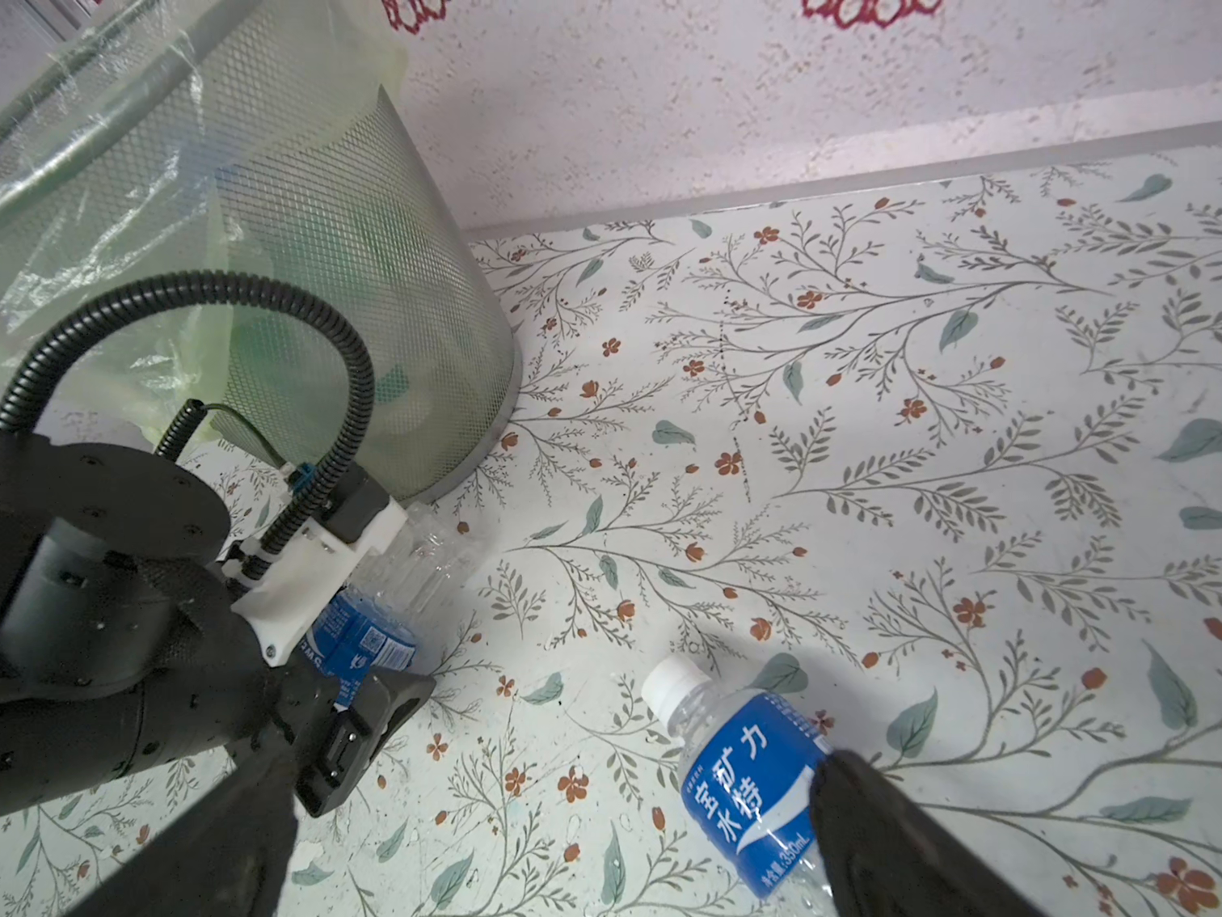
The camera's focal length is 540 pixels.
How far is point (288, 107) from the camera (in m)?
0.254
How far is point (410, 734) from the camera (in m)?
0.353
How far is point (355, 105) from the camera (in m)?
0.285
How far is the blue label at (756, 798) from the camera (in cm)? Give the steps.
Physical span ≈ 5.9 cm
Opposite edges: (713, 842), (819, 737)
Span in pixels = √((819 - 713)² + (842 - 737)²) = 149 px
Distance = focal length × physical span / span in pixels = 540 × 5.9 / 149 = 21.4 cm
